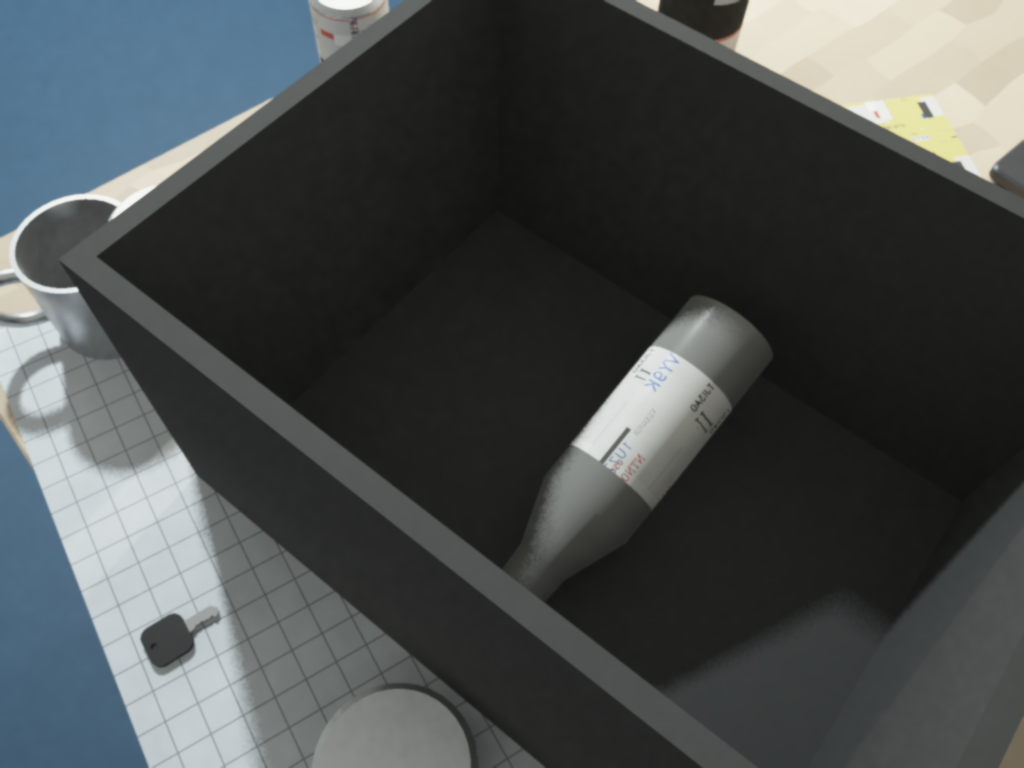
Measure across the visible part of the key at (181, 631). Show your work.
Physical size ≈ 2.4 cm
Opposite edges: (171, 613), (192, 648)
Size in pixels = √((192 − 171)² + (648 − 613)²) = 41 px
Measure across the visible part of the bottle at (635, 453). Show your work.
Physical size ≈ 5.8 cm
Opposite edges: (592, 419), (672, 483)
Size in pixels = √((672 − 592)² + (483 − 419)²) = 102 px
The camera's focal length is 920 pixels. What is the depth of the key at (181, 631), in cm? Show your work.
Distance = focal length × physical size ÷ size in pixels = 920 × 2.4 ÷ 41 = 53.9 cm
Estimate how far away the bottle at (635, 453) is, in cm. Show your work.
Distance = focal length × physical size ÷ size in pixels = 920 × 5.8 ÷ 102 = 52.3 cm
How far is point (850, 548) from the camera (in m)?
0.566
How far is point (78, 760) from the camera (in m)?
1.109
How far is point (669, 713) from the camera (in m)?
0.305
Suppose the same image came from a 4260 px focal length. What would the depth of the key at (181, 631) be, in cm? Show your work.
Distance = focal length × physical size ÷ size in pixels = 4260 × 2.4 ÷ 41 = 249.4 cm
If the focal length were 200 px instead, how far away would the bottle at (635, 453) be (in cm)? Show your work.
Distance = focal length × physical size ÷ size in pixels = 200 × 5.8 ÷ 102 = 11.4 cm
